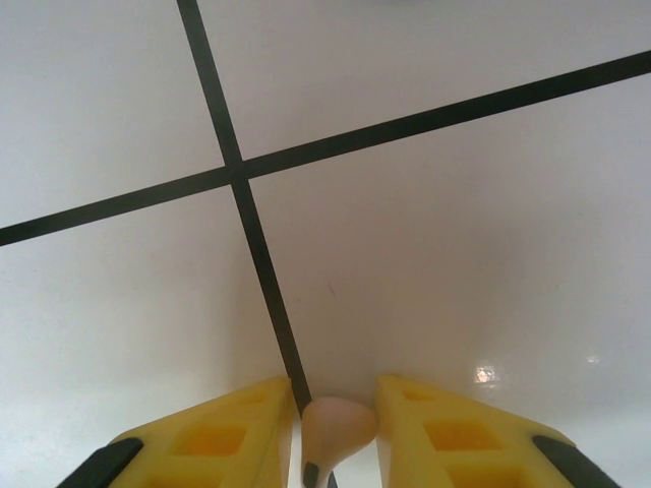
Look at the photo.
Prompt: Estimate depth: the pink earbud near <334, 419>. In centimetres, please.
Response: About 9 centimetres from the camera.

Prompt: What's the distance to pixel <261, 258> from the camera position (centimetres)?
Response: I'd estimate 9 centimetres.

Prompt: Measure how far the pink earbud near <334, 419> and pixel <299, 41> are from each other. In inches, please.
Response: roughly 3 inches

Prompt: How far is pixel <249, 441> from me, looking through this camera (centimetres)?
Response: It's about 6 centimetres away.

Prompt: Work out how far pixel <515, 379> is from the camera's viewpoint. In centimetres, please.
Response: About 9 centimetres from the camera.

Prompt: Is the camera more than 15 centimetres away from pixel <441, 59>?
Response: no

